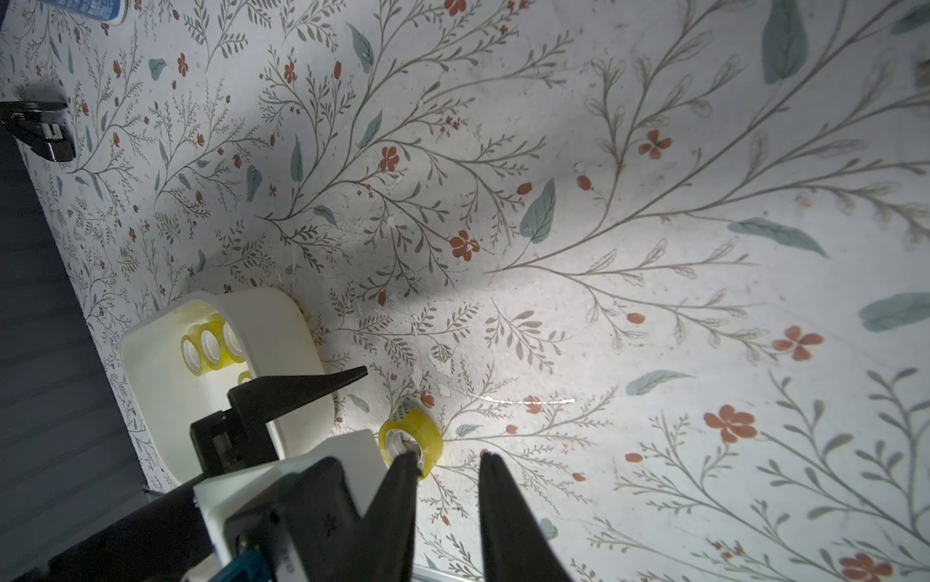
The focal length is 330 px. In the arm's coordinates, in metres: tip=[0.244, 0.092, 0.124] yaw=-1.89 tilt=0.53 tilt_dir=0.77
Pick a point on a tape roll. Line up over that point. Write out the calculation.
Tape roll: pixel (408, 431)
Going straight down, the gripper lands at: (542, 333)
Offset right in the image ≈ -0.090 m
Offset up in the image ≈ -0.082 m
Image right, in the arm's axes = (cos(yaw), sin(yaw)) = (cos(-1.89), sin(-1.89)) = (-0.314, -0.949)
Image up, in the arm's axes = (-sin(yaw), cos(yaw)) = (0.949, -0.314)
Move = offset right × image right + offset up × image up = -0.090 × (-0.314, -0.949) + (-0.082) × (0.949, -0.314) = (-0.050, 0.111) m
Goal = tip + move = (0.244, 0.092) + (-0.050, 0.111) = (0.194, 0.203) m
Distance to move = √((-0.050)² + 0.111²) = 0.122 m
Lined up already (within 0.02 m)? 0.122 ≥ 0.02, so no
